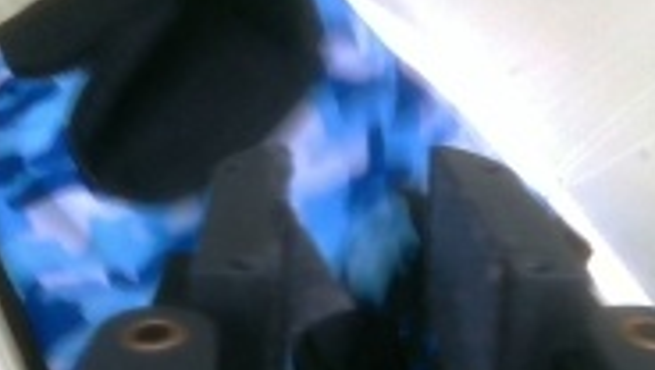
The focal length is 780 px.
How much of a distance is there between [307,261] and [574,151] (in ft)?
0.28

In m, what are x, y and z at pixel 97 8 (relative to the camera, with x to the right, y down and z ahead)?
(-0.046, -0.035, 0.151)

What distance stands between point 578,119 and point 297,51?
2.61 inches

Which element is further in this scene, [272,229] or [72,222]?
[72,222]

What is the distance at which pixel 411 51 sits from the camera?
183mm

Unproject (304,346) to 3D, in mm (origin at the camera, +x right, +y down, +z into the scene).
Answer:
(-3, 20, 97)

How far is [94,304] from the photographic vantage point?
12.7 centimetres

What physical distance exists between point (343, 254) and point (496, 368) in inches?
1.99

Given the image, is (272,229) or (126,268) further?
(126,268)

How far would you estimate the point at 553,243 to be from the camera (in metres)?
0.08

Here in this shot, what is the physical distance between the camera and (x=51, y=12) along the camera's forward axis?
0.501ft

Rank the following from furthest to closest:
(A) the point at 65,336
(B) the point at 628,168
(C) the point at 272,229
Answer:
(B) the point at 628,168 → (A) the point at 65,336 → (C) the point at 272,229

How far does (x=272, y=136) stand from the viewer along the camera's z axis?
0.459ft

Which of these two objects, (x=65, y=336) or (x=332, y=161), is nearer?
(x=65, y=336)

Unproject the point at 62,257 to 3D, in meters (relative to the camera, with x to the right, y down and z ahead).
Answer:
(-0.046, 0.013, 0.131)

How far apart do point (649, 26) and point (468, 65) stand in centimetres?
4.1

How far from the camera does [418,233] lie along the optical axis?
4.85 inches

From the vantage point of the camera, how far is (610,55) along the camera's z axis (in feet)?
0.57

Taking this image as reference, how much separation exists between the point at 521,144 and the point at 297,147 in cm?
5.6

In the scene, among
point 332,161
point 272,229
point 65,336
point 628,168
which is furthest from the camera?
point 628,168

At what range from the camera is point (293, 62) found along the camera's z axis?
0.14 metres

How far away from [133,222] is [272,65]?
3.9 cm

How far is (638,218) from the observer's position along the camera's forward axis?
161mm
